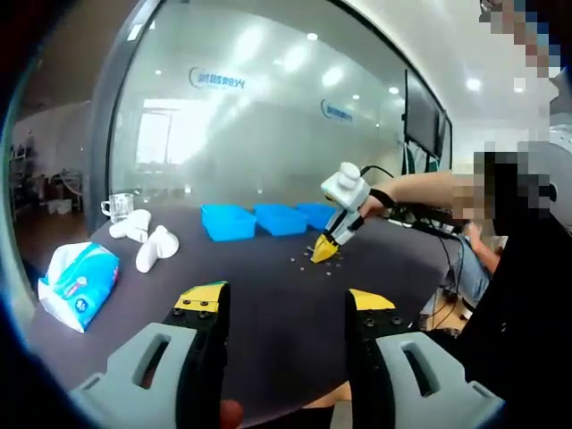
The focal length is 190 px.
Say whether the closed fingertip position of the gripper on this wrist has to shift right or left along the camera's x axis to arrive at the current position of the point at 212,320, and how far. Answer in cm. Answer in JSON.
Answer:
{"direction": "left", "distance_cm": 3.3}

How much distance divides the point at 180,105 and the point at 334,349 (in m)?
0.799

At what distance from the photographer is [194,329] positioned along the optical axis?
0.198ft

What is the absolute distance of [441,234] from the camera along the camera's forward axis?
0.593 meters

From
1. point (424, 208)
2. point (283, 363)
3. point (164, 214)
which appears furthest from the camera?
point (424, 208)

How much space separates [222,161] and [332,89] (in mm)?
700

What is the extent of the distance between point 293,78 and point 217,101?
38.0 centimetres

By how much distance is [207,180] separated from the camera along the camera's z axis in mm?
679

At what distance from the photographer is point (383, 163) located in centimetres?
125.0

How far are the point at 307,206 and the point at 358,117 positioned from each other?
0.710 metres

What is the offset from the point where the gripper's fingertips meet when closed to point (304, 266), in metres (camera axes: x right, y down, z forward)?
(0.029, 0.066, 0.233)

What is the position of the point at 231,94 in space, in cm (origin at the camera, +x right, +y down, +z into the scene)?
(-23.7, -44.7, 63.1)

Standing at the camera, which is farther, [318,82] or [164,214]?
[318,82]

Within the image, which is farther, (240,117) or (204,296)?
(240,117)

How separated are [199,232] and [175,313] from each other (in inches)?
17.04

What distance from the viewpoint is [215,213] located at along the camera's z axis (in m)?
0.540

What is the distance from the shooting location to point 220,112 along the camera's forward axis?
2.071 ft

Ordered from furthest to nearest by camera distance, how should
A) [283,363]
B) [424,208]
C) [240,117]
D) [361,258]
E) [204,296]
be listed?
[424,208]
[240,117]
[361,258]
[283,363]
[204,296]

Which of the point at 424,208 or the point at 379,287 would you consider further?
the point at 424,208

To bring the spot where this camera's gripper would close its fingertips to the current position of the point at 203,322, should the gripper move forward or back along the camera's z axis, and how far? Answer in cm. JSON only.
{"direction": "back", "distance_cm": 5.8}

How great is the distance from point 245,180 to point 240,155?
0.108 metres

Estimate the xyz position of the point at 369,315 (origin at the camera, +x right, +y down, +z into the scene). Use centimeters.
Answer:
(3.8, 5.2, 7.4)

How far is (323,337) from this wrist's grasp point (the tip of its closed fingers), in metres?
0.126

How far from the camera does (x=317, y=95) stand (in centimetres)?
83.6

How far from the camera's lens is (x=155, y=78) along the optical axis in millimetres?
450

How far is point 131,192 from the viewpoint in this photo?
0.520 m

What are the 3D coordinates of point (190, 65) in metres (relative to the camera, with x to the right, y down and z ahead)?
(-0.389, -0.550, 0.506)
